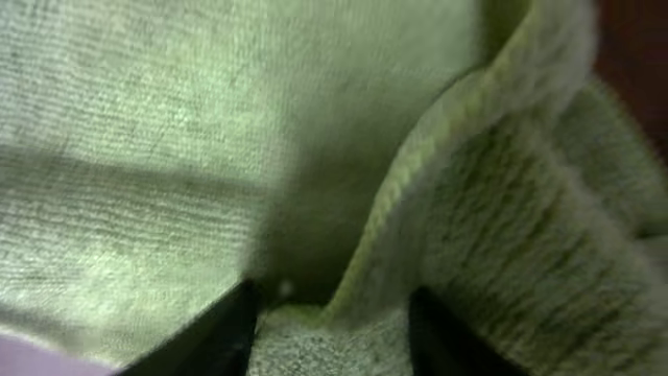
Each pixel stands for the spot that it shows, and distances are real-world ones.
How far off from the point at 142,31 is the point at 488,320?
11.2 cm

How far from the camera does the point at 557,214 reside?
0.078 m

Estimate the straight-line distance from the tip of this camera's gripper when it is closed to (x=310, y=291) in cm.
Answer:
0.9

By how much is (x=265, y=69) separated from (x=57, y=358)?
0.116 meters

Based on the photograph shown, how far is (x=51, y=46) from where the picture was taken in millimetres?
79

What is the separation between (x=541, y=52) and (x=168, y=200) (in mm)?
97

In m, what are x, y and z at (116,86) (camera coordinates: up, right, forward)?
(0.025, -0.053, 0.082)

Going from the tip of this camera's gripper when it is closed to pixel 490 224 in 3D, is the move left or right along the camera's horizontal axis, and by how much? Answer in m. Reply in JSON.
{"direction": "right", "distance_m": 0.038}

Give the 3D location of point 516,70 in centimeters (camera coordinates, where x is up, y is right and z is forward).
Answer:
(2.4, 3.9, 7.0)

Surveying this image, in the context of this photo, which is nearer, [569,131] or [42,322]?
[569,131]

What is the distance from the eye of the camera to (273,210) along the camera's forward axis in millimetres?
95

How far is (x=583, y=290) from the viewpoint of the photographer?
0.276 feet

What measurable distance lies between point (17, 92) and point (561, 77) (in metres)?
0.126

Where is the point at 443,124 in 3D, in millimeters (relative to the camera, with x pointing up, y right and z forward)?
(14, 25, 75)

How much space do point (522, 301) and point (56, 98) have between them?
0.417 ft

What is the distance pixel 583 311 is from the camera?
0.279ft

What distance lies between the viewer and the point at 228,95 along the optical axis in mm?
84

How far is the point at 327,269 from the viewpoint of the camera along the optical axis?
99mm

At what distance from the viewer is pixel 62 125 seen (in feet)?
0.279

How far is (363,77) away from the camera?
0.085 m

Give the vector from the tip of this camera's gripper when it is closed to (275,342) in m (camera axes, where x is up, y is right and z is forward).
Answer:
(-0.010, -0.016, 0.003)

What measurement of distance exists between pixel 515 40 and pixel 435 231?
46 millimetres

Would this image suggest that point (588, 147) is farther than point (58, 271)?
No
